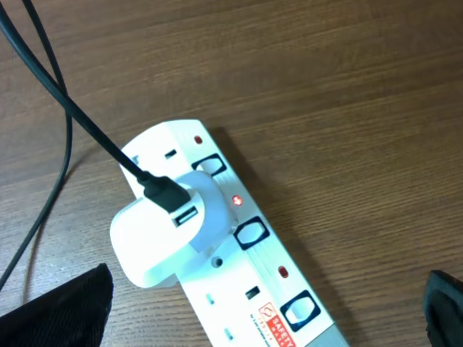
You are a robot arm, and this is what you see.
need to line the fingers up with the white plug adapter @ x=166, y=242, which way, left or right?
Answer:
left
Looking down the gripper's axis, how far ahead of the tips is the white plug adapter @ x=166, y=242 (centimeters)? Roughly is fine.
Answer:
7
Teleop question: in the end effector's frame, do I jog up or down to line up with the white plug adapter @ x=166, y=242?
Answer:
down
